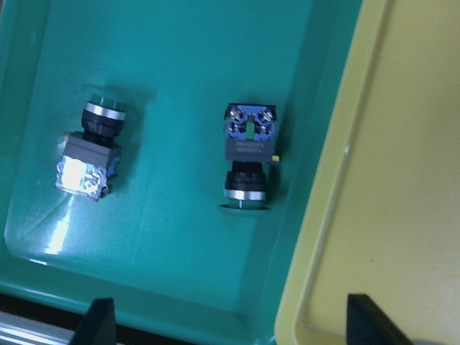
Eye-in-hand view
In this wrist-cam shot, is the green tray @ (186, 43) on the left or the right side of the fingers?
left
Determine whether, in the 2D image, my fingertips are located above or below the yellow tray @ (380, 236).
below
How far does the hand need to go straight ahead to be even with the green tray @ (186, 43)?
approximately 137 mm
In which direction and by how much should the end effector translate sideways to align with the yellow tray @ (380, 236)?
right: 122 mm
